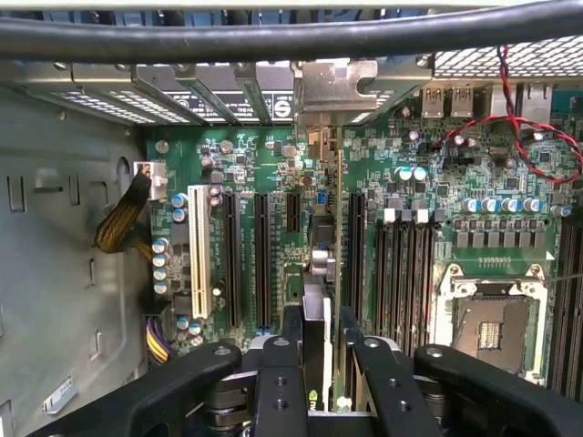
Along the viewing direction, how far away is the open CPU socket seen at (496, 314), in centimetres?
~24.4 cm
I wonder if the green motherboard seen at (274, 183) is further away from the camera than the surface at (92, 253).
yes
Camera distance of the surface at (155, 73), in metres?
~0.124 m
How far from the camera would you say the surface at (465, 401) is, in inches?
~3.6 in
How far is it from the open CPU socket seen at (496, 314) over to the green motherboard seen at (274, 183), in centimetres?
~17.6 cm
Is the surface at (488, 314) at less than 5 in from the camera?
no
